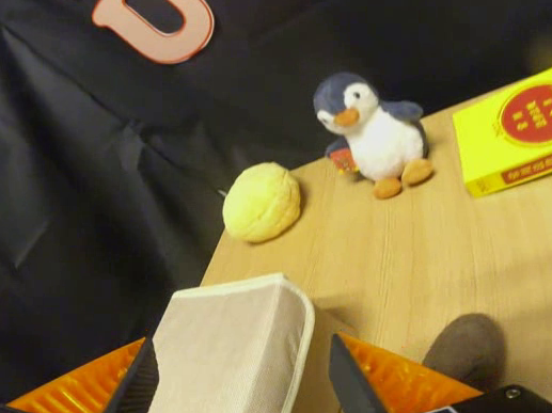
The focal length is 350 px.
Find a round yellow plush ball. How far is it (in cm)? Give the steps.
Pixel: (262, 201)
Edge pixels: (223, 203), (302, 203)
Apparent size = 302 - 223 = 79 px
Physical size ≈ 15.1 cm
Distance from the camera = focal length * physical size / apparent size = 350 * 15.1 / 79 = 66.9 cm
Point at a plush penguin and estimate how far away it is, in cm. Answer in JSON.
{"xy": [376, 130], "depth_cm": 51.0}
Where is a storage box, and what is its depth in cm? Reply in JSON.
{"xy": [231, 384], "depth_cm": 26.4}
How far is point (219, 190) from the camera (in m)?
1.166
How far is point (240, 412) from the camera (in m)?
0.235
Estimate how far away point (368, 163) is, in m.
0.540
